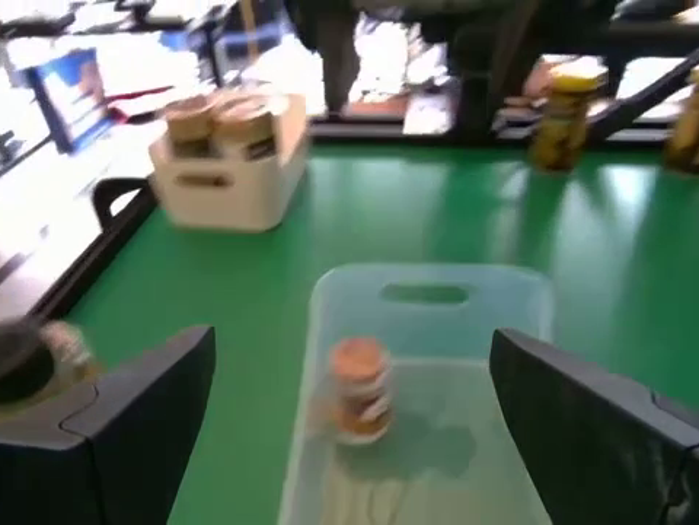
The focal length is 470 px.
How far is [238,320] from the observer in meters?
0.383

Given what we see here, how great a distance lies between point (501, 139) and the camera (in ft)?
1.974

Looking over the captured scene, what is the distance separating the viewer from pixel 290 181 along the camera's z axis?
0.511 meters

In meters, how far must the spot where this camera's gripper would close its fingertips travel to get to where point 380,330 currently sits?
0.211

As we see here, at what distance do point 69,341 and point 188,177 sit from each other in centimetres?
21.3

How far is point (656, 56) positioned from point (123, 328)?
854 mm

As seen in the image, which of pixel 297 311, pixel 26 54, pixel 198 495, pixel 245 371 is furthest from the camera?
pixel 26 54

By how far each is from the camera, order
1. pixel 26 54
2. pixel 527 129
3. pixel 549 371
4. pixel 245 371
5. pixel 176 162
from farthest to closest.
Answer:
pixel 26 54 → pixel 527 129 → pixel 176 162 → pixel 245 371 → pixel 549 371

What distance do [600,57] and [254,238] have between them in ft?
2.243

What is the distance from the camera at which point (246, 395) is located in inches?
12.77

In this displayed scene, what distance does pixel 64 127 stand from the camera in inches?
107.48

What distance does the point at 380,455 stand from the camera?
0.289 metres

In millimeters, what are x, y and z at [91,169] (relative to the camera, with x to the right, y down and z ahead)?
(-1459, -522, 2539)

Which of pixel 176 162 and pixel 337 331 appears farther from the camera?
pixel 176 162

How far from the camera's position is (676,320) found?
1.234ft

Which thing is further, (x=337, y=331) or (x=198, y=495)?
(x=337, y=331)

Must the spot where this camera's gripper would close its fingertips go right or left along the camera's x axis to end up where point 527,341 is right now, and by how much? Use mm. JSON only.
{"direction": "right", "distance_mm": 34}

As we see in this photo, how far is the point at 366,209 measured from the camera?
0.509 m

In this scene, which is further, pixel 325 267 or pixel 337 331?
pixel 325 267

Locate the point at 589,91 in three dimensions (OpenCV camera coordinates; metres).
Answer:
(0.241, -0.174, 0.499)

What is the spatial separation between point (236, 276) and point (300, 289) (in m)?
0.063

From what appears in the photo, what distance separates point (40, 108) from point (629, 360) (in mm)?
3233

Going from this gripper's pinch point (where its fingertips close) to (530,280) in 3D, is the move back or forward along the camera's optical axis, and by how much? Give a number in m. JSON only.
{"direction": "forward", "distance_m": 0.183}

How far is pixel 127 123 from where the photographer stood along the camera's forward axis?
3045mm

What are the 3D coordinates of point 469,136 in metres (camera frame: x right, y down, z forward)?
(0.149, -0.158, 0.607)

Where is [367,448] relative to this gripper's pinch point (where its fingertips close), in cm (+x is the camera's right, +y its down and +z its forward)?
(1.0, 9.5, 18.4)

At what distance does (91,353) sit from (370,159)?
0.388 meters
